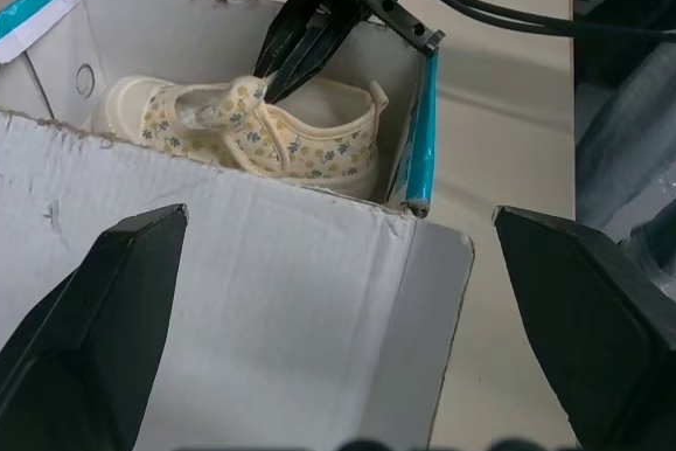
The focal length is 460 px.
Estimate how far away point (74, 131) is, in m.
0.15
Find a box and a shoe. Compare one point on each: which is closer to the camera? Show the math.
Box: at (319, 297), depth: about 13.8 cm
Shoe: at (313, 139), depth: about 21.6 cm
Depths: 13.8 < 21.6
Answer: box
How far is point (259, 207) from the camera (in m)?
0.14
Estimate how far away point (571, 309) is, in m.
0.07
